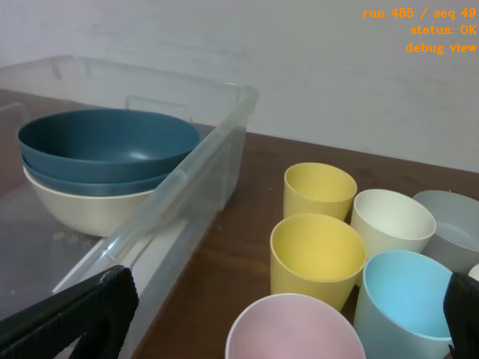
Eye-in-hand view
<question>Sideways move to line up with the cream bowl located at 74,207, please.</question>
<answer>Left: 185 millimeters</answer>
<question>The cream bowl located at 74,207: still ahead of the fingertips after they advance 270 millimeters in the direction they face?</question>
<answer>No</answer>
